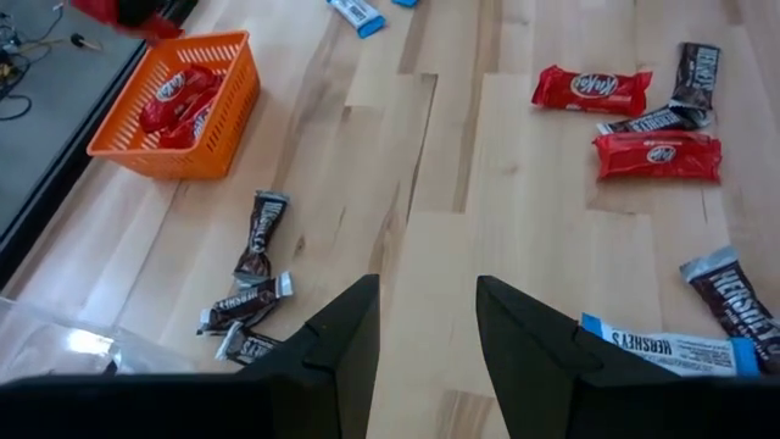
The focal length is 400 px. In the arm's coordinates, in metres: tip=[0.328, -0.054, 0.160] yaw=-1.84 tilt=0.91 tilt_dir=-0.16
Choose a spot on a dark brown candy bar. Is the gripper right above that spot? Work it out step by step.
Dark brown candy bar: pixel (697, 71)
Where the gripper would land: (449, 390)
Error right in the picture: about 0.224 m
Error up in the picture: about 0.235 m
Picture right, in the arm's axes = (cos(yaw), sin(yaw)) = (cos(-1.84), sin(-1.84)) = (-0.266, -0.964)
Picture up, in the arm's axes = (-sin(yaw), cos(yaw)) = (0.964, -0.266)
Move = error right * picture right + error up * picture up = 0.224 * (-0.266, -0.964) + 0.235 * (0.964, -0.266) = (0.167, -0.278) m
Target = tip + move = (0.328, -0.054) + (0.167, -0.278) = (0.495, -0.332) m
Distance to move = sqrt(0.167^2 + (-0.278)^2) = 0.324 m
Lined up (within 0.02 m)? 0.324 >= 0.02, so no
